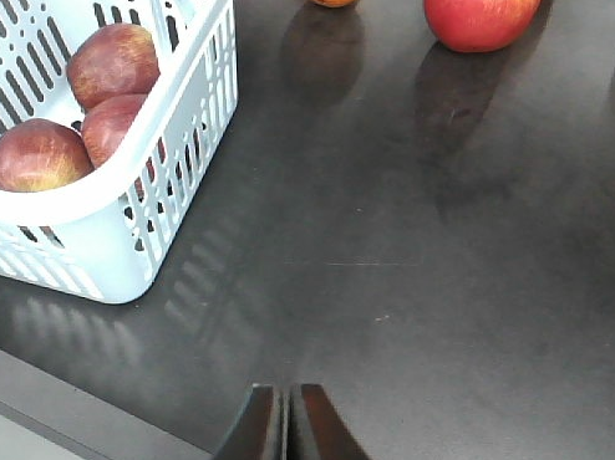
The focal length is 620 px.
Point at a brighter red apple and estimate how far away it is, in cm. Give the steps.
Pixel: (467, 23)
Edges: (430, 24), (528, 24)
Apparent span = 528 - 430 = 98 px
True span ≈ 7.3 cm
Distance = focal length * true span / apparent span = 620 * 7.3 / 98 = 46.2 cm
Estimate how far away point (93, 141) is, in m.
0.421
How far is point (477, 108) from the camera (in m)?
0.486
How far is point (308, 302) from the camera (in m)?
0.396
